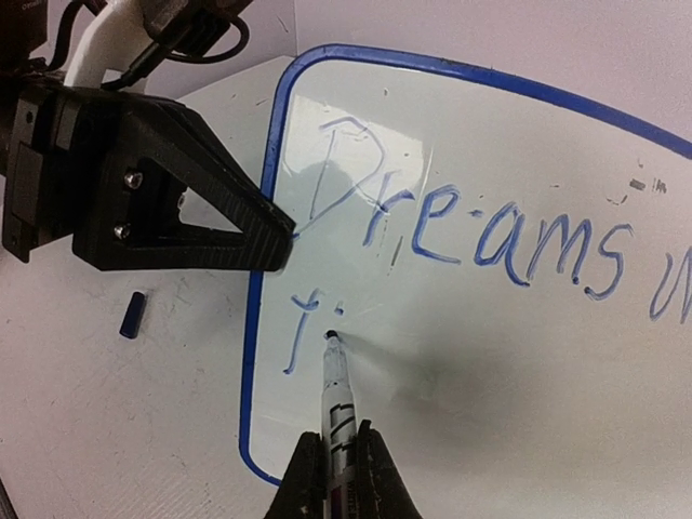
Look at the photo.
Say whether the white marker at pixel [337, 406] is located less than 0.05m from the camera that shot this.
no
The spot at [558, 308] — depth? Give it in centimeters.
11.5cm or so.
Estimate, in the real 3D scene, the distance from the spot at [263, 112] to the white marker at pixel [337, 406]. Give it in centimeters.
Close to 49.8cm.
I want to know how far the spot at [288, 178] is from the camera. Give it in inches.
Looks like 5.2in.
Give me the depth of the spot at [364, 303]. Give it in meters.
Around 0.135m.
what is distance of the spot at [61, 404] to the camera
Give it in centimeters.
Its depth is about 22.3cm.
